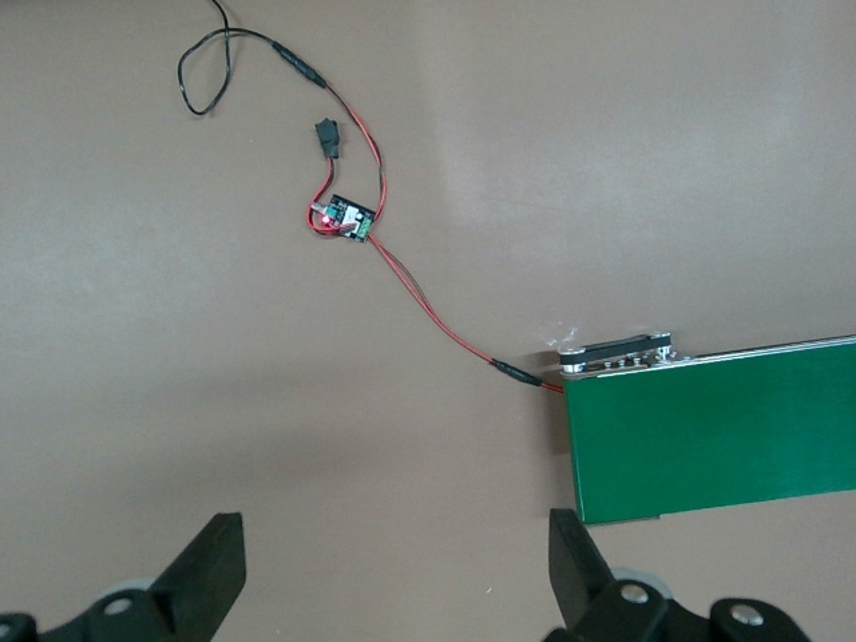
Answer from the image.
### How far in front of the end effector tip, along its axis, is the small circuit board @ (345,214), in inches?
15.4 inches

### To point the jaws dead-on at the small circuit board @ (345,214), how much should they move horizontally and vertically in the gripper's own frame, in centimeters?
8.1 centimeters to the left, 14.6 centimeters up

